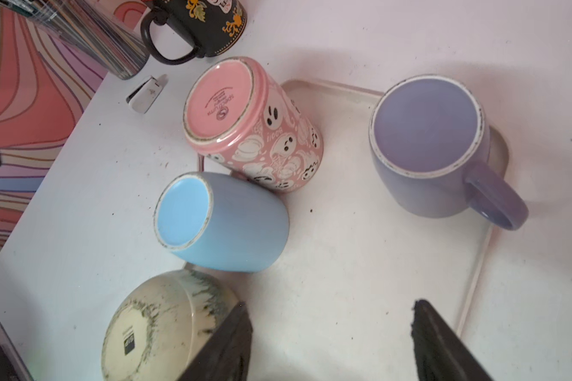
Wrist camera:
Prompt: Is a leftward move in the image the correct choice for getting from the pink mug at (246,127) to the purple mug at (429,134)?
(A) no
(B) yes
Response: (A) no

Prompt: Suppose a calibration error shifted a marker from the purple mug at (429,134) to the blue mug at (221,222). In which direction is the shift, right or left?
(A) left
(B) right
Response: (A) left

